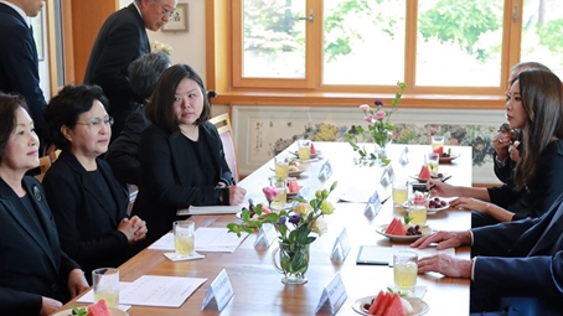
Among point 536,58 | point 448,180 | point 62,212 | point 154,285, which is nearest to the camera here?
point 154,285

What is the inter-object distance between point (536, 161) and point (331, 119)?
3411 millimetres

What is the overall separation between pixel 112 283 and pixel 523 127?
1.96 m

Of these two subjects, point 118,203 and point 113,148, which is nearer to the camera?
point 118,203

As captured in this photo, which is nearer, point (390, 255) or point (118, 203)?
point (390, 255)

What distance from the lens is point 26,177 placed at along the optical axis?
2517 millimetres

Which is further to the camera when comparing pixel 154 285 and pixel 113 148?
pixel 113 148

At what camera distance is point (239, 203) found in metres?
3.13

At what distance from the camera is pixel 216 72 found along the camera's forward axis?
256 inches

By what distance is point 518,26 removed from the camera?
6239 mm

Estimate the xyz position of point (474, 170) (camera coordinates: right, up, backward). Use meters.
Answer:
(1.54, -0.10, -6.30)

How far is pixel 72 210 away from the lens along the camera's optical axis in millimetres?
2786

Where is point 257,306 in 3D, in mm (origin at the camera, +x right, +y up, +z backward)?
(-60, -371, -1956)

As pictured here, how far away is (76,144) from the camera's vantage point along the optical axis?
2853mm

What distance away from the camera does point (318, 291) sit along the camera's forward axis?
206 cm

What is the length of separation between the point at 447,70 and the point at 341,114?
939 millimetres

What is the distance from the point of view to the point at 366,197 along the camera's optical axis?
10.7 feet

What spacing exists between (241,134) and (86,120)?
3727 millimetres

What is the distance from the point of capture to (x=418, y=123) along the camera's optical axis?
628 centimetres

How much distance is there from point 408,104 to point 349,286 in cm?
431

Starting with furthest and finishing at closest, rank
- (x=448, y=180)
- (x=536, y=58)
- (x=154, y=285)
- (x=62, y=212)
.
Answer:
(x=536, y=58)
(x=448, y=180)
(x=62, y=212)
(x=154, y=285)

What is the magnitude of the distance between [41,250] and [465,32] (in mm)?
4736

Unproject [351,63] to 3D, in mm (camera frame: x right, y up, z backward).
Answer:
(590, 795, -6626)
